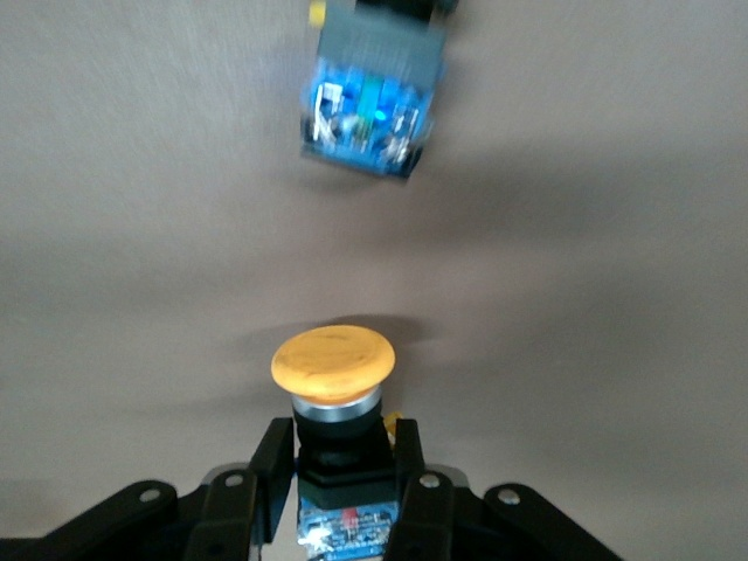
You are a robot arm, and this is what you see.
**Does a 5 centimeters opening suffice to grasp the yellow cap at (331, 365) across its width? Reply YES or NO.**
YES

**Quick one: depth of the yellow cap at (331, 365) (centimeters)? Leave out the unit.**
13.9

